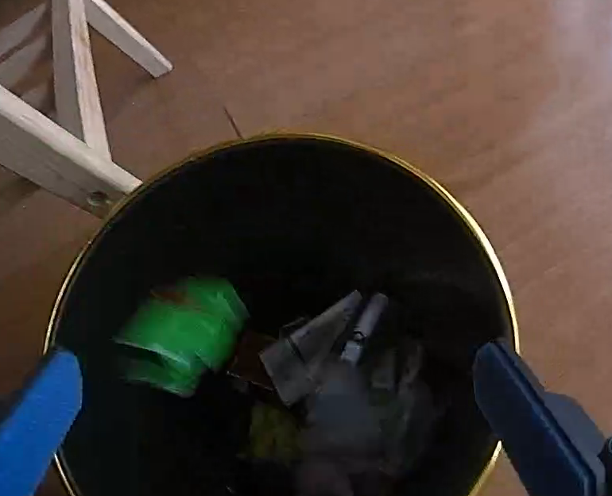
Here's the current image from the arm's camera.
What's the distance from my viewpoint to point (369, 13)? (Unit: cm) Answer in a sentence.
In camera coordinates, point (369, 13) has a depth of 67.6 cm.
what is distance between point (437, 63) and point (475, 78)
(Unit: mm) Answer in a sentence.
Going straight from point (437, 63) to point (475, 78) covers 57 mm.
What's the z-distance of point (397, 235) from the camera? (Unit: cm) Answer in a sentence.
Seen from the camera, point (397, 235) lies at a depth of 31.4 cm.
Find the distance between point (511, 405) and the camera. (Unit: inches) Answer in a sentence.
The z-distance from the camera to point (511, 405) is 3.8 in.
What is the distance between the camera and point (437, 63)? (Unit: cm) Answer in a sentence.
Measured from the camera, point (437, 63) is 61.1 cm away.
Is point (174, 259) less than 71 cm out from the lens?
Yes
